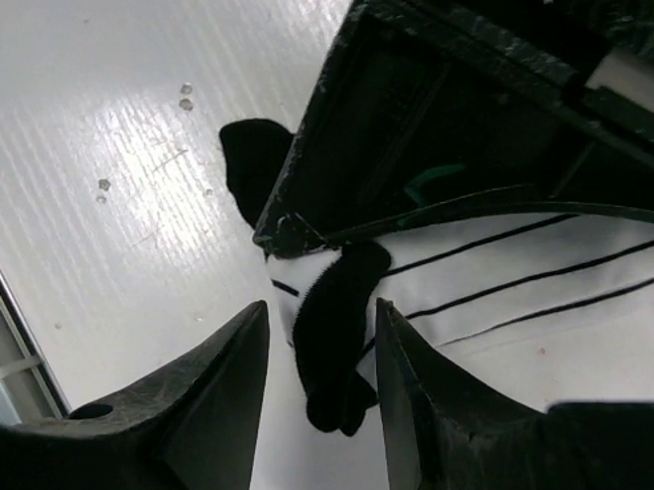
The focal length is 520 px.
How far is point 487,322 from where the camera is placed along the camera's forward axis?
0.180 meters

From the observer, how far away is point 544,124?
122 millimetres

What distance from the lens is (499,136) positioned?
0.416ft

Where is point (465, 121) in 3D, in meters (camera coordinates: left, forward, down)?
(-0.034, 0.127, -0.030)

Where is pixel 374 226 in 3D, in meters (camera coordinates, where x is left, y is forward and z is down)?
(-0.014, 0.150, -0.005)

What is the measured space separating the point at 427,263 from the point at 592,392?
7.5 cm

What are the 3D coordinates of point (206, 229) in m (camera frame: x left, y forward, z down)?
(0.041, 0.179, -0.005)

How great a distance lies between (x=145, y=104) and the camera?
178 mm

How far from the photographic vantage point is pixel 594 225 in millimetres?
179

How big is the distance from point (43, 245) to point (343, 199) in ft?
0.351

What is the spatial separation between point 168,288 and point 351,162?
0.266 ft

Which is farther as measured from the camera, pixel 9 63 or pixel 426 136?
pixel 9 63

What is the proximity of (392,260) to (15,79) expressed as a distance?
142 mm

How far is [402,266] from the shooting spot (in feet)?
0.588

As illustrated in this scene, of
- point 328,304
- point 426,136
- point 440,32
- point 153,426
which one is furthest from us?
point 328,304

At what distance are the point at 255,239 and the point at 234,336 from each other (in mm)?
51

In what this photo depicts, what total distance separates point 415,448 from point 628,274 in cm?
14.4

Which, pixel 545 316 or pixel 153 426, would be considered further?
pixel 545 316

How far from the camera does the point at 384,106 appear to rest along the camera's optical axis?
130 mm

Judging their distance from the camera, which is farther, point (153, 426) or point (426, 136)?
point (426, 136)

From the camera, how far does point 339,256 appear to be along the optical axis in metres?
0.171

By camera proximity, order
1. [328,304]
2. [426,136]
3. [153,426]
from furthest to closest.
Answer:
1. [328,304]
2. [426,136]
3. [153,426]

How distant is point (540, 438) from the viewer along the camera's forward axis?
0.117 feet
